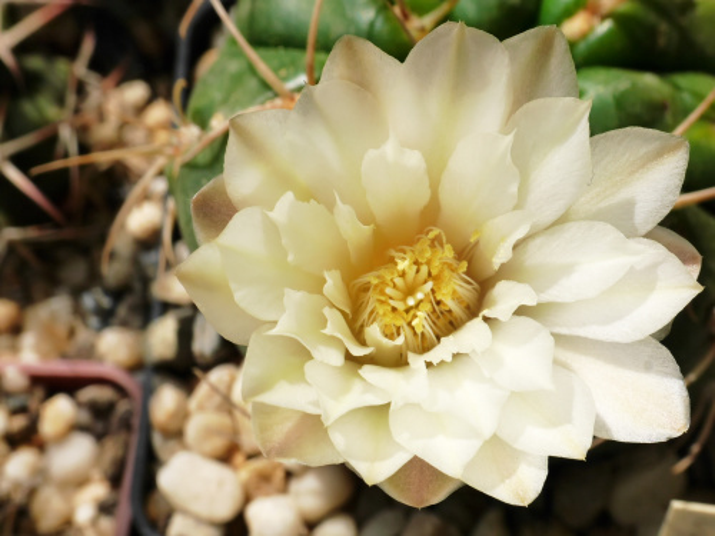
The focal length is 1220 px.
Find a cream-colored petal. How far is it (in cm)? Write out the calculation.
Pixel: (627, 300)
Endpoints: (549, 329), (691, 276)
Span in pixels = √((691 - 549)² + (329 - 276)²) = 152 px
Physical span ≈ 1.5 cm
Distance = focal length · physical span / span in pixels = 1220 · 1.5 / 152 = 12.0 cm
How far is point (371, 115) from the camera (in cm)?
12.7
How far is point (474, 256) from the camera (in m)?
0.138
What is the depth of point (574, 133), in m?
0.122
